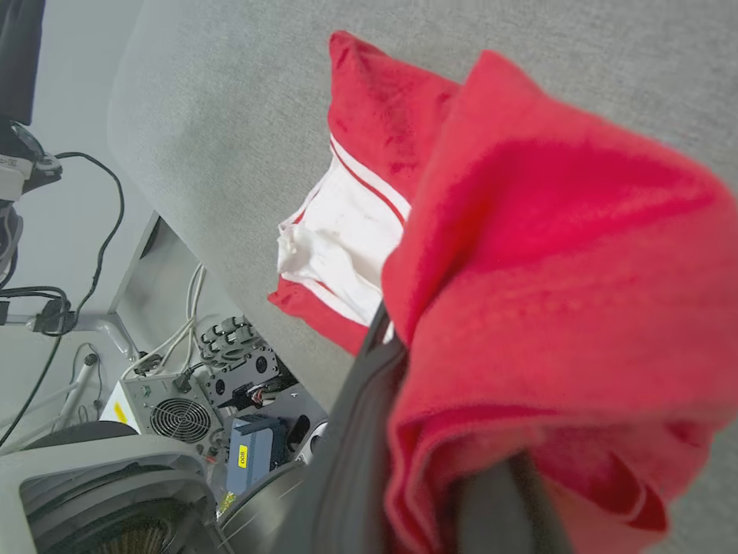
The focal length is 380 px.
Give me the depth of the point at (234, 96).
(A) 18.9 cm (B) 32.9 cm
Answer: B
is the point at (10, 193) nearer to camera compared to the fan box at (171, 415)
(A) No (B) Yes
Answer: B
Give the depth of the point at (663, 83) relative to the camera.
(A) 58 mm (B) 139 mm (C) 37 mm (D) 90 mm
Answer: B
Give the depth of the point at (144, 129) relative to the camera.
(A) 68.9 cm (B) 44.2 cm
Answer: B
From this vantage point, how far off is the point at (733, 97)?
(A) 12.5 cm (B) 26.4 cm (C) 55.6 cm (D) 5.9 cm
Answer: A
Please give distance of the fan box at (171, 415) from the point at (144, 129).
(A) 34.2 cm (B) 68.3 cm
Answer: B
